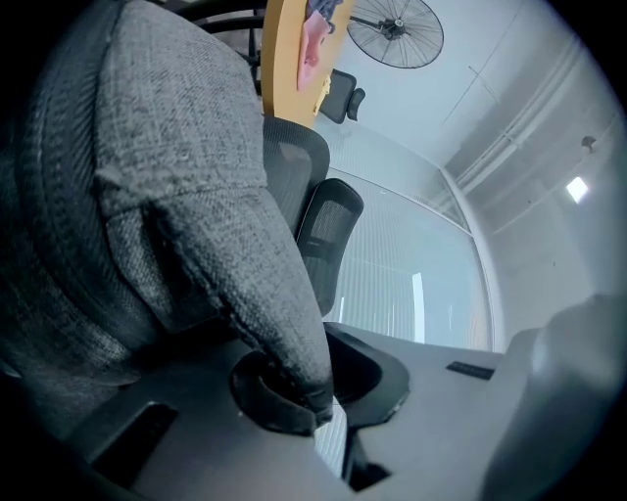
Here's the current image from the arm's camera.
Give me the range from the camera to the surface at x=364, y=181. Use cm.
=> The depth is 81.8 cm.
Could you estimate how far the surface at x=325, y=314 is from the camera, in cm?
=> 38.7 cm.
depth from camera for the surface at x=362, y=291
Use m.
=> Close to 0.545 m.
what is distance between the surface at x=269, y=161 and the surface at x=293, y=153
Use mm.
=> roughly 56 mm
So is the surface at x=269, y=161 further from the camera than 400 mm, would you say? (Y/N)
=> N
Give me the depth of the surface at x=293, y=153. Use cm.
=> Roughly 26.9 cm.
